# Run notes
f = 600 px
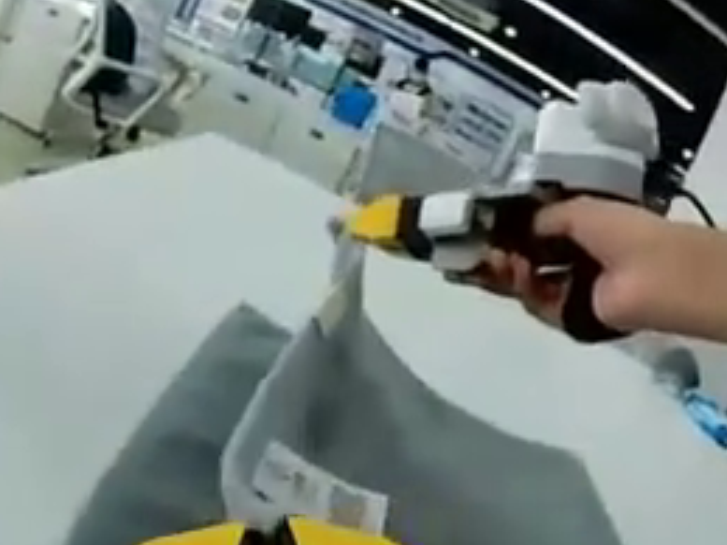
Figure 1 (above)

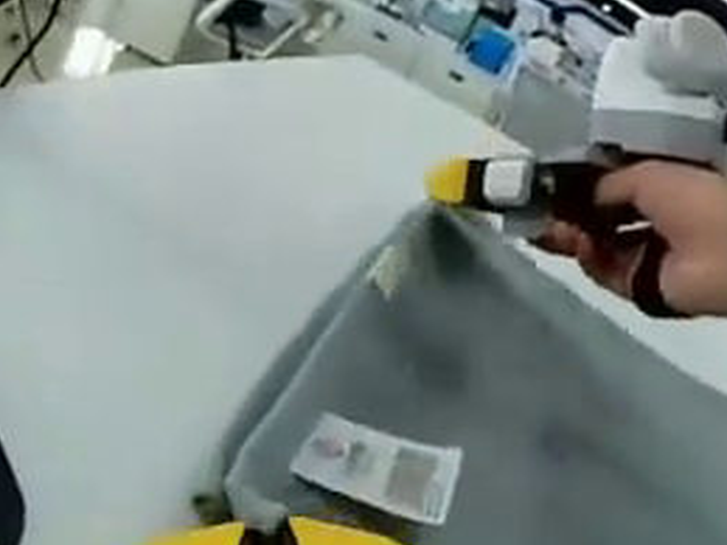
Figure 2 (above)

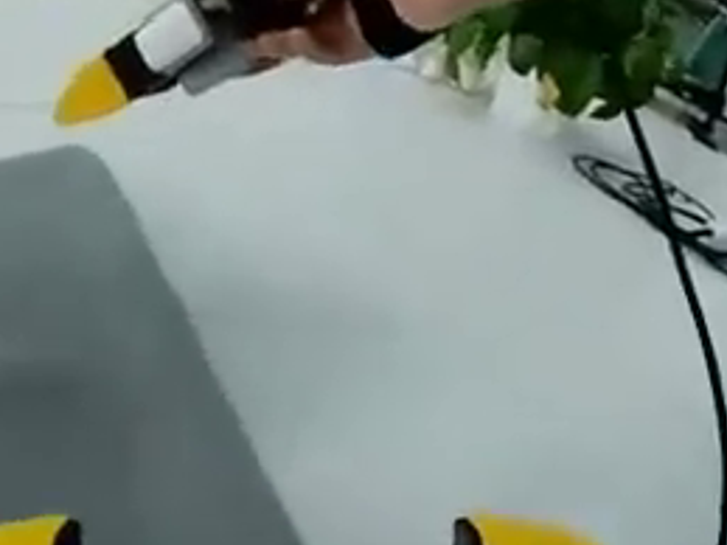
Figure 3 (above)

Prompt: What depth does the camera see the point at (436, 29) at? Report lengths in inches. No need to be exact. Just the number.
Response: 10

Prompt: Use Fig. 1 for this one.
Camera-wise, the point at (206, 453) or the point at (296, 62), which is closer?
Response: point at (206, 453)

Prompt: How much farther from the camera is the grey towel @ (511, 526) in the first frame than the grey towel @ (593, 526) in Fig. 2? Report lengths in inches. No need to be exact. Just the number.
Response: 7

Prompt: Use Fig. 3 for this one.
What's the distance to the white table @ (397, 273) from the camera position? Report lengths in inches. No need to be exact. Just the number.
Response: 15

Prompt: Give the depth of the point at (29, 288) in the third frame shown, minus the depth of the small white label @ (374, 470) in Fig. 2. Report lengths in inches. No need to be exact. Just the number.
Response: 3

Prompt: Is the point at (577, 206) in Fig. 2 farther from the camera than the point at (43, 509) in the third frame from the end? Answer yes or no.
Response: yes

